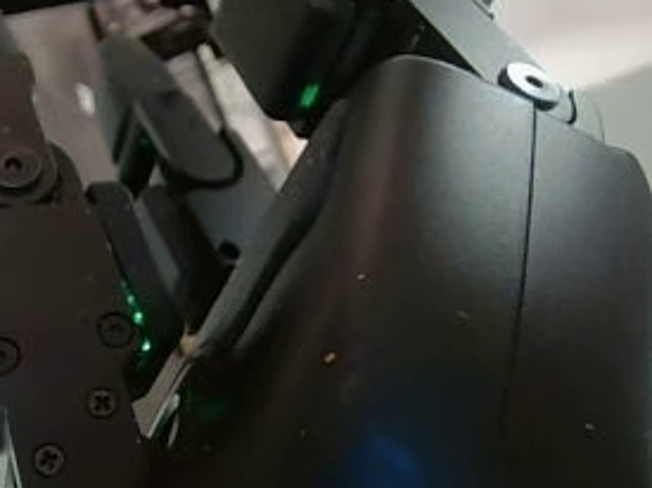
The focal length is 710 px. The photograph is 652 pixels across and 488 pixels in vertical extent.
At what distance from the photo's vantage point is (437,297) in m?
0.065

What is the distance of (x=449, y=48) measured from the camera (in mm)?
90

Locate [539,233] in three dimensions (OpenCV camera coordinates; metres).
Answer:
(0.019, -0.001, 0.073)

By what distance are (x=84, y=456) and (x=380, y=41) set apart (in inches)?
2.50

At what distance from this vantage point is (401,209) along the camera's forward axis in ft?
0.224

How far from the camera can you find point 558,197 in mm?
76

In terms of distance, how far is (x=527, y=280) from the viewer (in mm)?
69

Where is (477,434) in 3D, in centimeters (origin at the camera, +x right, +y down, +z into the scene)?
(1.2, 1.5, 6.1)

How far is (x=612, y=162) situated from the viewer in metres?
0.081

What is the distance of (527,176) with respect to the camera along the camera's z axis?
76 millimetres

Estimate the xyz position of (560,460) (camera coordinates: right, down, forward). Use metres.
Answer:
(0.018, 0.017, 0.063)

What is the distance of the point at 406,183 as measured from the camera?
7.0 cm

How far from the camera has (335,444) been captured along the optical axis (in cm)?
5.7
